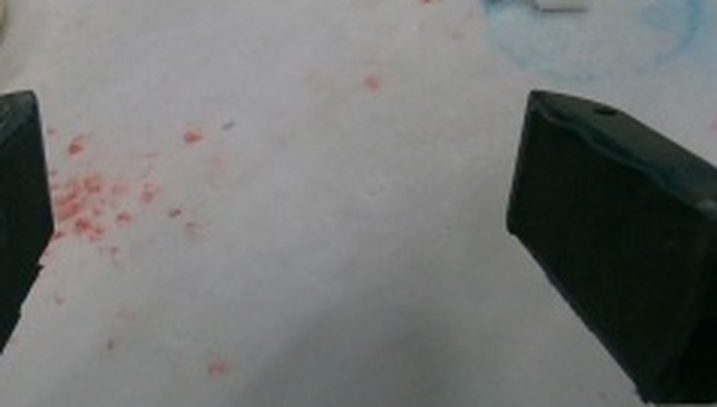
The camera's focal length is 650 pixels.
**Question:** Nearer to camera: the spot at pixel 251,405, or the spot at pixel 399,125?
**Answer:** The spot at pixel 251,405.

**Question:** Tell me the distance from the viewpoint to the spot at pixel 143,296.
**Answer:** ~0.135 m.

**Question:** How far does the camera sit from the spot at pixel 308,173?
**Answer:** ~0.146 m.

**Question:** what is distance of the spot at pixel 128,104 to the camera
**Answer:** ~0.164 m.

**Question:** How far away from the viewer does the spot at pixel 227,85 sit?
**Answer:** ~0.162 m.

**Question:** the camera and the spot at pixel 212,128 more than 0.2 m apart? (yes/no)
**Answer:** No.

